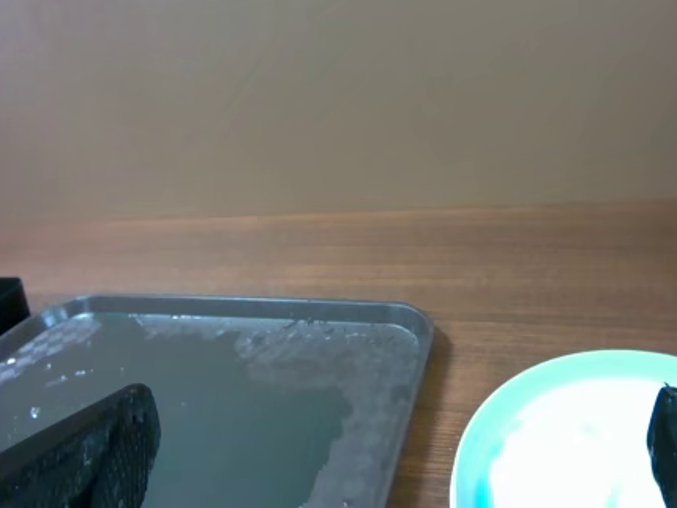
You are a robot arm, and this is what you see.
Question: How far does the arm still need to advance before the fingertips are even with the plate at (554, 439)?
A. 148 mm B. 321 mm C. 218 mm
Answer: A. 148 mm

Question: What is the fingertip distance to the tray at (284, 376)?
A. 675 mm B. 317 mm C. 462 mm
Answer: B. 317 mm

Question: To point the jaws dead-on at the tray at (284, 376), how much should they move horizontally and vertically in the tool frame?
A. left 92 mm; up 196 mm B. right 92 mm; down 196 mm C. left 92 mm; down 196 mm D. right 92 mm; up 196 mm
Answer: C. left 92 mm; down 196 mm

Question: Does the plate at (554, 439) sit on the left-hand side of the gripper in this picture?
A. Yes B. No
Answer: B. No

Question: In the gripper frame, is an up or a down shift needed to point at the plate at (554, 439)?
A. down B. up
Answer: A. down

